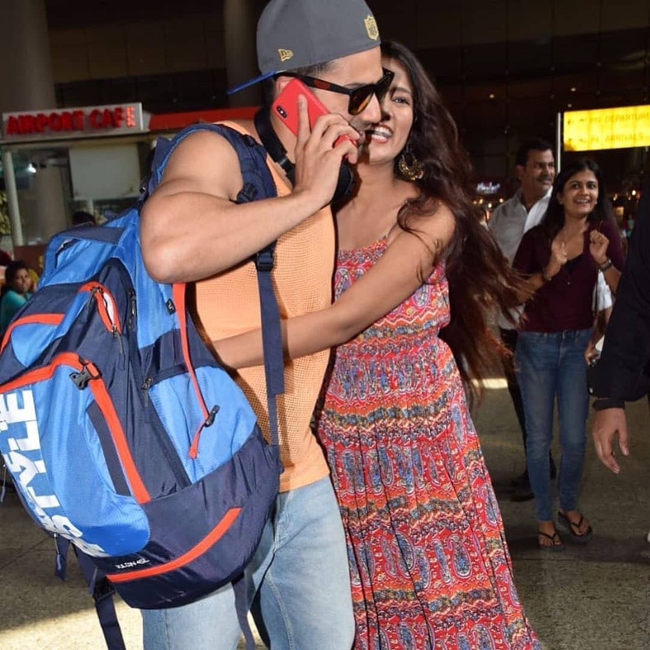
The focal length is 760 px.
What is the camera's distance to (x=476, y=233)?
88.0 inches

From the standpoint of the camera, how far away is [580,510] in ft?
14.2

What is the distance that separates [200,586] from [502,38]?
20.3 meters

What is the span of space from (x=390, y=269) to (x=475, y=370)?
697 mm

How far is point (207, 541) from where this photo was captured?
47.7 inches

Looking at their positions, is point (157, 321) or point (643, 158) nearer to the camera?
point (157, 321)

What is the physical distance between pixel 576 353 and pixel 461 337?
5.94 ft

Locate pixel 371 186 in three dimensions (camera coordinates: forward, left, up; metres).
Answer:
(2.21, -0.13, 0.40)

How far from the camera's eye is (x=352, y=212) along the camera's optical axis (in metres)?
2.18

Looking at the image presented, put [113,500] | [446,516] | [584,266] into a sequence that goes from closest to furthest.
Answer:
1. [113,500]
2. [446,516]
3. [584,266]

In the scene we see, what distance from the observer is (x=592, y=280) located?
3.99m

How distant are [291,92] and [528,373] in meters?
2.93

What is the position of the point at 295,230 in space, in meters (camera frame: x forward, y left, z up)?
(1.56, 0.06, 0.20)

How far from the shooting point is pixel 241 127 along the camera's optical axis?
58.0 inches

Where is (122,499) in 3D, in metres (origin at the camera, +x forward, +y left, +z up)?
(1.16, 0.31, -0.27)

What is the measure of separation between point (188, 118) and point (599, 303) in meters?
7.34

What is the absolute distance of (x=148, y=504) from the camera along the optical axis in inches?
45.8

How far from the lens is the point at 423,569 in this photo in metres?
2.03

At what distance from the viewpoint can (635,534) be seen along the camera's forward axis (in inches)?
155

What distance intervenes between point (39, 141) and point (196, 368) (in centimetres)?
1019

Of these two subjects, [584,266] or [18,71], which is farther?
[18,71]

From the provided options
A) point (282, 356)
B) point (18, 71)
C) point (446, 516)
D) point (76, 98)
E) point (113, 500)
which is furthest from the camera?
point (76, 98)

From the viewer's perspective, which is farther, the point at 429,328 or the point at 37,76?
the point at 37,76
